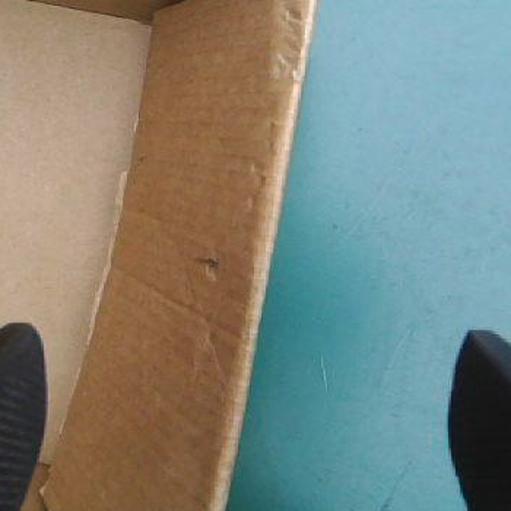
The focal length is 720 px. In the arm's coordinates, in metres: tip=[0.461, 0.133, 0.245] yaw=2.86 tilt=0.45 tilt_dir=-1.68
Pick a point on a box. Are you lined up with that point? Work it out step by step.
Box: at (40, 79)
Where the gripper would land: (262, 341)
Error right in the picture ≈ -0.094 m
Error up in the picture ≈ 0.086 m
Picture right, in the arm's axes = (cos(yaw), sin(yaw)) = (cos(2.86), sin(2.86)) = (-0.961, 0.278)
Picture up, in the arm's axes = (-sin(yaw), cos(yaw)) = (-0.278, -0.961)
Move = error right * picture right + error up * picture up = -0.094 * (-0.961, 0.278) + 0.086 * (-0.278, -0.961) = (0.066, -0.109) m
New position = tip + move = (0.461, 0.133) + (0.066, -0.109) = (0.527, 0.024) m
Length of the move = sqrt(0.066^2 + (-0.109)^2) = 0.127 m
Lined up (within 0.02 m)? 0.127 >= 0.02, so no
